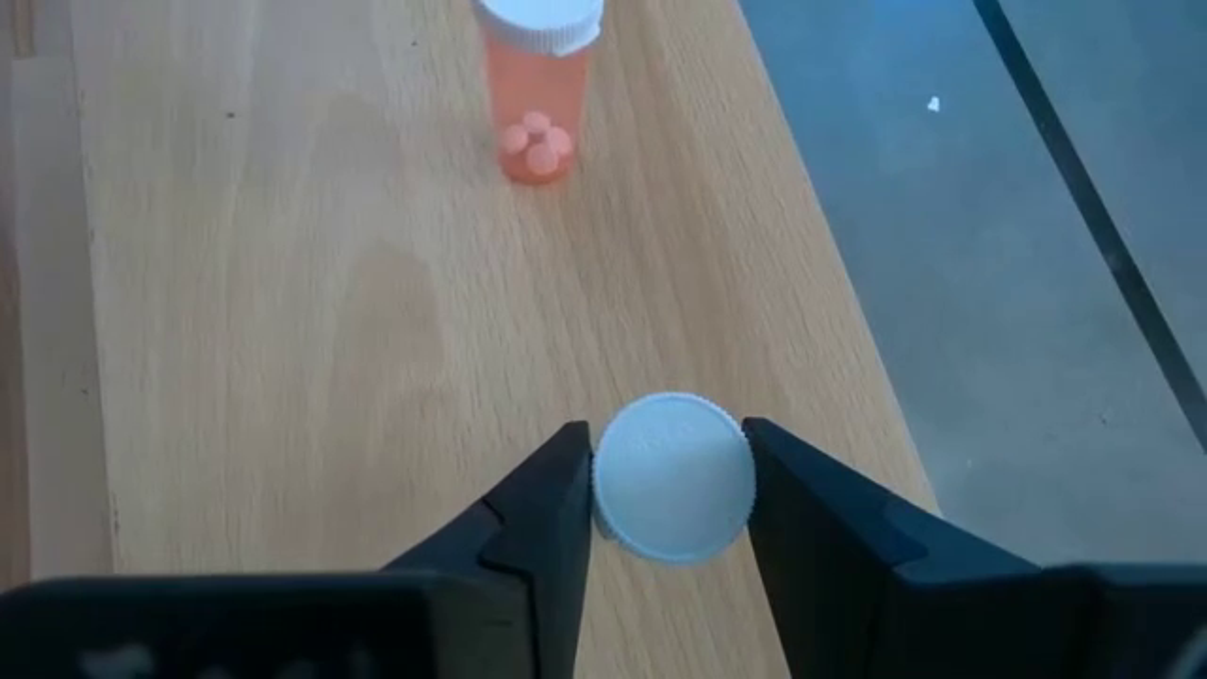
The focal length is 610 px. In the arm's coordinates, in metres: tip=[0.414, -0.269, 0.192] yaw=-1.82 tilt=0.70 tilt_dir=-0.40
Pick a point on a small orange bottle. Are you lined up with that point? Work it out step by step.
Small orange bottle: at (542, 31)
Going straight down, the gripper lands at: (676, 443)
Gap right in the picture ≈ -0.028 m
Gap up in the picture ≈ 0.077 m
Picture right, in the arm's axes = (cos(yaw), sin(yaw)) = (cos(-1.82), sin(-1.82)) = (-0.247, -0.969)
Picture up, in the arm's axes = (-sin(yaw), cos(yaw)) = (0.969, -0.247)
Move = gap right × picture right + gap up × picture up = -0.028 × (-0.247, -0.969) + 0.077 × (0.969, -0.247) = (0.082, 0.008) m
New position = tip + move = (0.414, -0.269) + (0.082, 0.008) = (0.496, -0.261) m
Distance to move = √(0.082² + 0.008²) = 0.082 m
Lined up (within 0.02 m)? 0.082 ≥ 0.02, so no
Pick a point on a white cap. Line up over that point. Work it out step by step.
White cap: at (672, 472)
Going straight down, the gripper lands at: (676, 443)
Gap right in the picture ≈ -0.003 m
Gap up in the picture ≈ -0.007 m
Picture right, in the arm's axes = (cos(yaw), sin(yaw)) = (cos(-1.82), sin(-1.82)) = (-0.247, -0.969)
Picture up, in the arm's axes = (-sin(yaw), cos(yaw)) = (0.969, -0.247)
Move = gap right × picture right + gap up × picture up = -0.003 × (-0.247, -0.969) + (-0.007) × (0.969, -0.247) = (-0.006, 0.005) m
New position = tip + move = (0.414, -0.269) + (-0.006, 0.005) = (0.408, -0.264) m
Distance to move = √((-0.006)² + 0.005²) = 0.008 m
Lined up before moving (within 0.02 m)? 0.008 < 0.02, so yes
